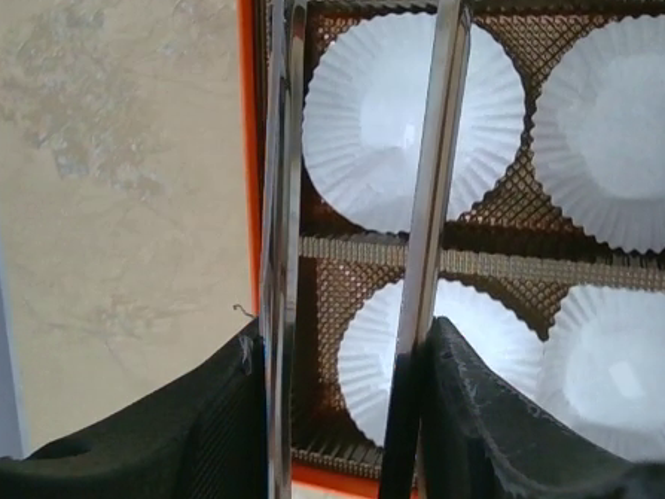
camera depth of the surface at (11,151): 387 mm
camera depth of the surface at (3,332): 449 mm
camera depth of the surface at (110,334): 392 mm
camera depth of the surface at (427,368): 125 mm
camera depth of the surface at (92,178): 368 mm
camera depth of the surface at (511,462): 68 mm
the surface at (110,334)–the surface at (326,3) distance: 237 mm
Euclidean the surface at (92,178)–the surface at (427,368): 293 mm
